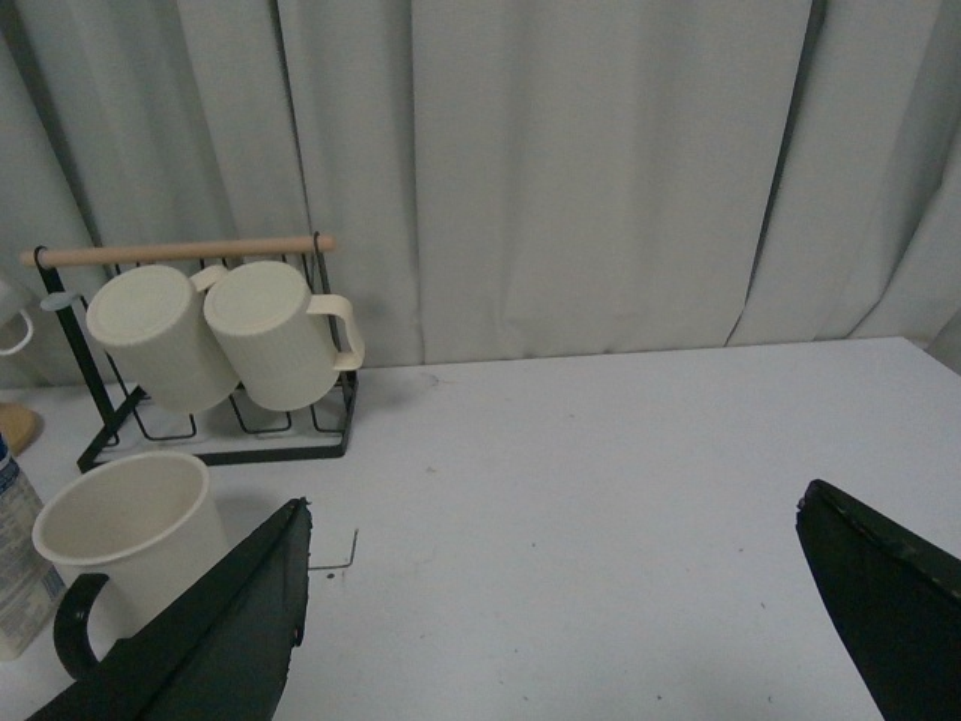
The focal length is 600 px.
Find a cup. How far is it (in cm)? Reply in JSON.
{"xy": [268, 323], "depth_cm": 41.9}
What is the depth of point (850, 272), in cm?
61.5
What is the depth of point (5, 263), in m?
0.53
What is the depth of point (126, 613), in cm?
33.6
